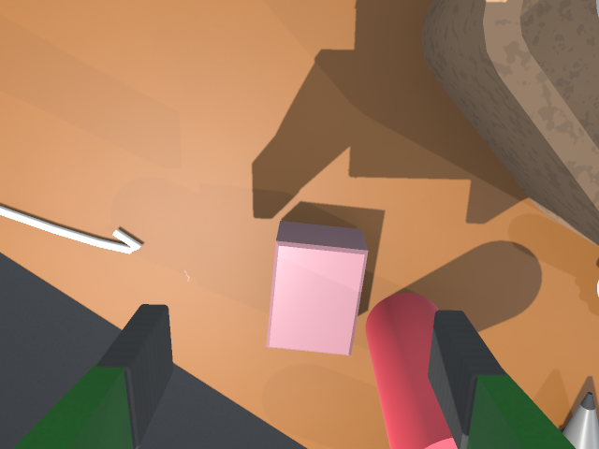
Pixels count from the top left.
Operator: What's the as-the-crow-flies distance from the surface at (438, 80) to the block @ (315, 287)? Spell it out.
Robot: Eight centimetres.
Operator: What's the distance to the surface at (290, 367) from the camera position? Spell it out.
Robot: Twenty centimetres.
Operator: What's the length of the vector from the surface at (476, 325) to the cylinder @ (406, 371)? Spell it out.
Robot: Six centimetres.
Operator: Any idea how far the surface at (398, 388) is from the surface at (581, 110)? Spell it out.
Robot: Twelve centimetres.
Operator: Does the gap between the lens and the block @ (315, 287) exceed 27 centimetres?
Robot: No.
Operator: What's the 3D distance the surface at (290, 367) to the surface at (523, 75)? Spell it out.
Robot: Fifteen centimetres.
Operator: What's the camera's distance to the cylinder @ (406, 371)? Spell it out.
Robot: Fourteen centimetres.
